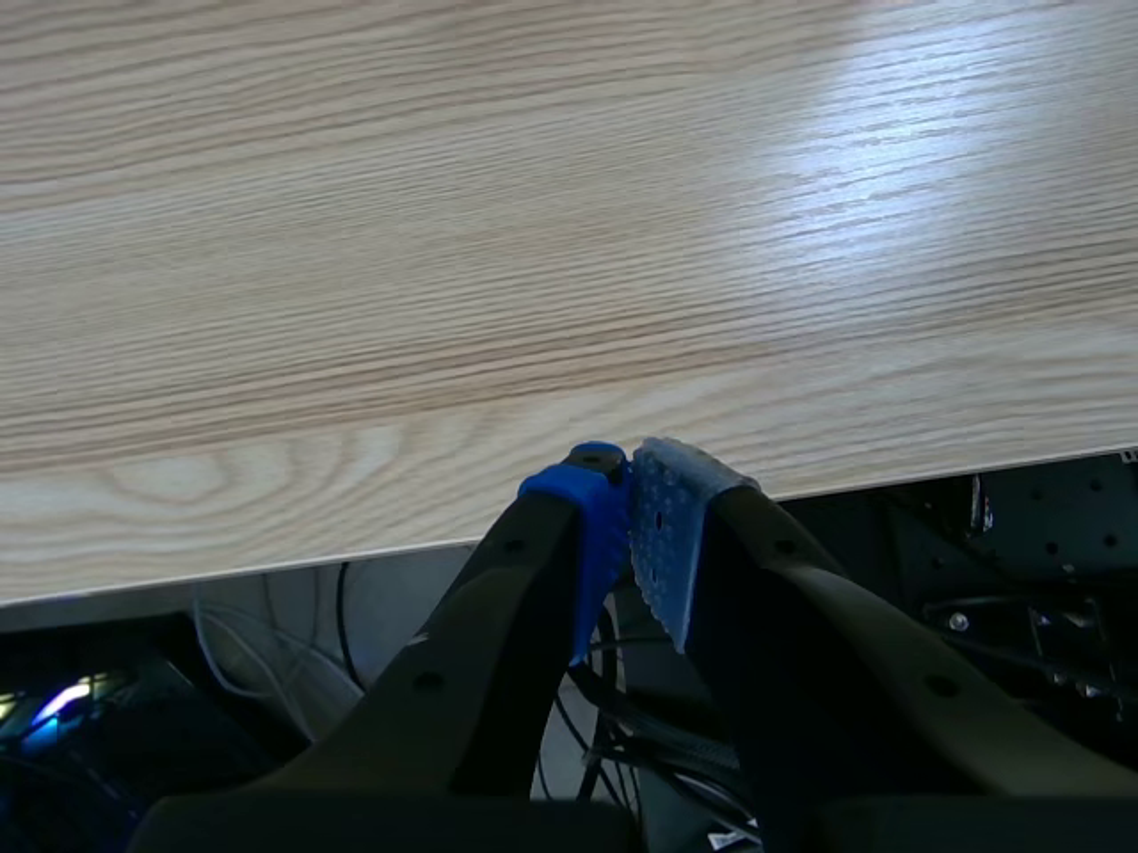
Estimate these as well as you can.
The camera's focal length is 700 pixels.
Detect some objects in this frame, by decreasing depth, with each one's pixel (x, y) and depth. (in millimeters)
- black cable: [612, 702]; 386 mm
- black cable: [733, 788]; 360 mm
- black cable: [685, 784]; 357 mm

